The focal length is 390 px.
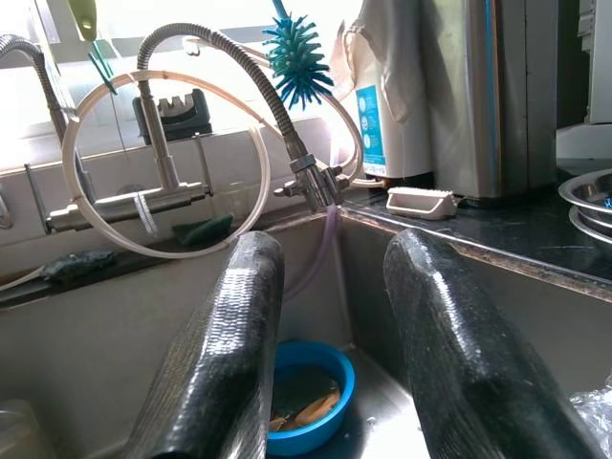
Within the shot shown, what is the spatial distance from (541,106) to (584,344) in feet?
0.82

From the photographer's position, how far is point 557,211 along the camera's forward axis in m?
0.35

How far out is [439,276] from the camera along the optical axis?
0.07 meters

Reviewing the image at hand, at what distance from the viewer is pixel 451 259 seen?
81 millimetres

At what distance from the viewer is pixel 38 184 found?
16.80 inches

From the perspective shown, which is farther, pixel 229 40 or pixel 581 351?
pixel 229 40

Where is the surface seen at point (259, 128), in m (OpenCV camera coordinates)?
(-0.067, -0.136, 0.518)

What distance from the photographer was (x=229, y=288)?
0.222 ft

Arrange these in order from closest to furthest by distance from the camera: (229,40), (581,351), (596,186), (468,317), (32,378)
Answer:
(468,317) < (581,351) < (596,186) < (229,40) < (32,378)

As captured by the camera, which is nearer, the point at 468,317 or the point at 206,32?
the point at 468,317

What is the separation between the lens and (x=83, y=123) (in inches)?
16.77

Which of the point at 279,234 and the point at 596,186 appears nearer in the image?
the point at 596,186

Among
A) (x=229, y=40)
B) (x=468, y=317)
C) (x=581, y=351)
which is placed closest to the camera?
(x=468, y=317)

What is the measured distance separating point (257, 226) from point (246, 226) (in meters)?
0.04

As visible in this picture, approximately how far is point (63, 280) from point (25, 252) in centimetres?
7.9

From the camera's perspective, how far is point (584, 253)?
0.26 metres

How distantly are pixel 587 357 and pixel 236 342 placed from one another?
0.878 feet

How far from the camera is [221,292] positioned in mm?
67

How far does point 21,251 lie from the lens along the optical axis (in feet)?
1.45

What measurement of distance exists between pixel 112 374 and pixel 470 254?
42.1 cm

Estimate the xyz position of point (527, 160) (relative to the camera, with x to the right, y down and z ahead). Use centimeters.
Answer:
(22.4, -7.0, 38.7)

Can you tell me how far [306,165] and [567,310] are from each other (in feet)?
0.75

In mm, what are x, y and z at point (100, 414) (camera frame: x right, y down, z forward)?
(-249, 224, 452)
